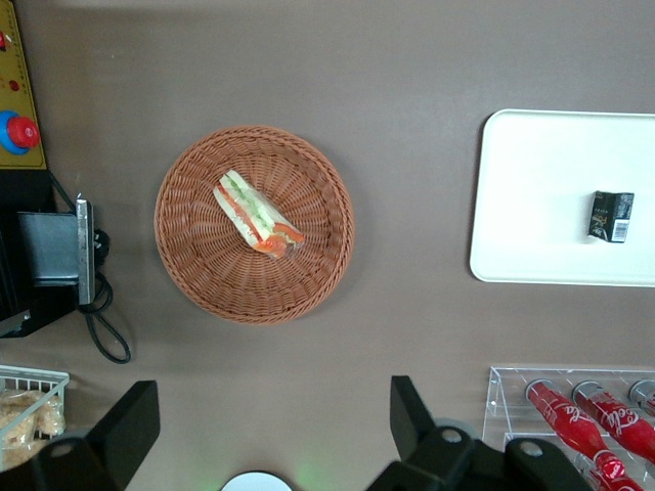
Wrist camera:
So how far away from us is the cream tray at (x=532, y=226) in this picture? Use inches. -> 24.6 in
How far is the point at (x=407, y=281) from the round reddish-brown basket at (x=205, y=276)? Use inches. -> 12.8 in
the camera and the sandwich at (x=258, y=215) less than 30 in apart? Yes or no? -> Yes
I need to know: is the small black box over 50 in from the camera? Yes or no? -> No
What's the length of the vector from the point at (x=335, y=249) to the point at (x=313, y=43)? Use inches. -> 11.9 in
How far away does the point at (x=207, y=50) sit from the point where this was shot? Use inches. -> 22.9 in
